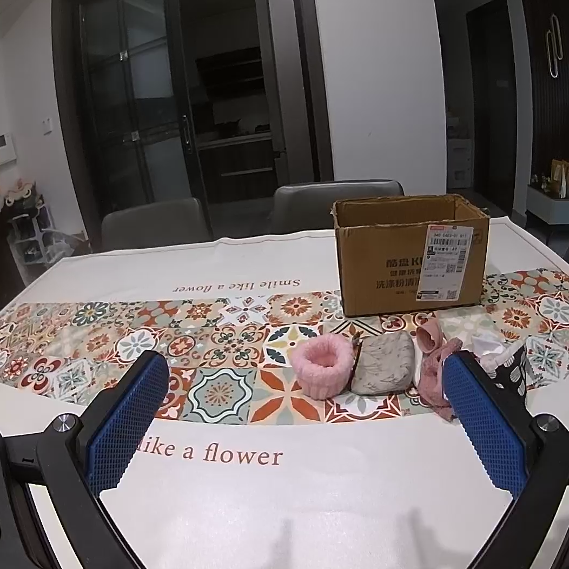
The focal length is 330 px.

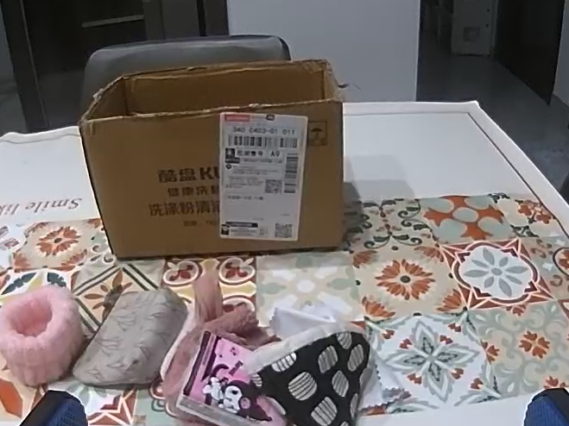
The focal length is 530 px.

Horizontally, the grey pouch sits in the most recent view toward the left.
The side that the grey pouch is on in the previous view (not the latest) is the right.
